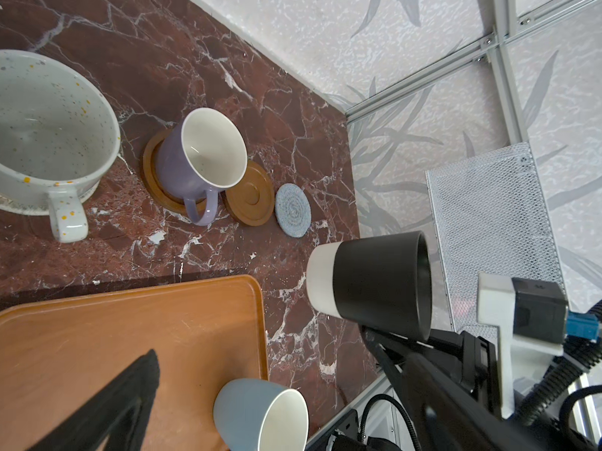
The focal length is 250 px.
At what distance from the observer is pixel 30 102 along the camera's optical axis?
201 mm

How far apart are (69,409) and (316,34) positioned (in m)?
0.693

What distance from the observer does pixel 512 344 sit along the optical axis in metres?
0.190

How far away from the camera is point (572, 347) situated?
19.1cm

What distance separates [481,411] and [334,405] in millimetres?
553

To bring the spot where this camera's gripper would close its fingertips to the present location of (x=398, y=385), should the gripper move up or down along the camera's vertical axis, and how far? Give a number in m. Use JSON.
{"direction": "down", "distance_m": 0.087}

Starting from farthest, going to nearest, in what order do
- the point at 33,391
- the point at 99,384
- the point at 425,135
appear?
the point at 425,135 → the point at 99,384 → the point at 33,391

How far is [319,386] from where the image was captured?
0.505 m

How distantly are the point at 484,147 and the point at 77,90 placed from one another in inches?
30.39

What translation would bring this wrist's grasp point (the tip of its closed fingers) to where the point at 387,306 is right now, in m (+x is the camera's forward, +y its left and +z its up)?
(0.124, -0.079, -0.013)

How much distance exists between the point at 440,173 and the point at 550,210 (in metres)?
0.225

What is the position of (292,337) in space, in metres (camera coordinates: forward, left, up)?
(0.468, 0.017, -0.193)

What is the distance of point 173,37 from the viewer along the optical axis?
36.5 cm

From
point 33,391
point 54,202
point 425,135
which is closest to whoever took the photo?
point 54,202

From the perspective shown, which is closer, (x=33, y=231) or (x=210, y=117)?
(x=33, y=231)

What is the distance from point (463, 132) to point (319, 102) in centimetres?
36.8

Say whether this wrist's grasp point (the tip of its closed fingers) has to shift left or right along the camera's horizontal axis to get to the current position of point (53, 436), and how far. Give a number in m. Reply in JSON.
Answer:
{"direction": "left", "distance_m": 0.049}

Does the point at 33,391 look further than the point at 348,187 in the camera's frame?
No

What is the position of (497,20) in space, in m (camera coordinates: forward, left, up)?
(0.556, -0.400, 0.395)

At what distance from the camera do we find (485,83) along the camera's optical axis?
2.123ft

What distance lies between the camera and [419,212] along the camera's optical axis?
2.382 feet

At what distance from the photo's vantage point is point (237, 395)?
12.11 inches

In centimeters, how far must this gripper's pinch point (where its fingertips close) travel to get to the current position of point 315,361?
46.0

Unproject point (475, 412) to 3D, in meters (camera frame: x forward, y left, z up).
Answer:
(0.069, -0.044, -0.045)

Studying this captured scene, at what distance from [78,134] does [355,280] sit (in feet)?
0.995

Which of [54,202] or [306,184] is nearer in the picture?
[54,202]

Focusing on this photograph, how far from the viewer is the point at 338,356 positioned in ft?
1.873
